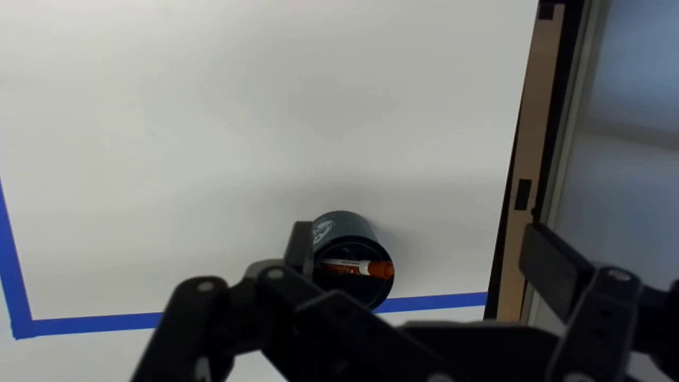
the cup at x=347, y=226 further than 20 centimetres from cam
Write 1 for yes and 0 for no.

1

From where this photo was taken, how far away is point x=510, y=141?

approx. 50.6 centimetres

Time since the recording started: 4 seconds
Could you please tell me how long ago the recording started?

The recording started 4 seconds ago.

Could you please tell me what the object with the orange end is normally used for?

Writing or drawing

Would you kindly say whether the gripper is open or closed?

Open

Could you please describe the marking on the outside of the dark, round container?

It has a pale, whitish logo or printed design on its side.

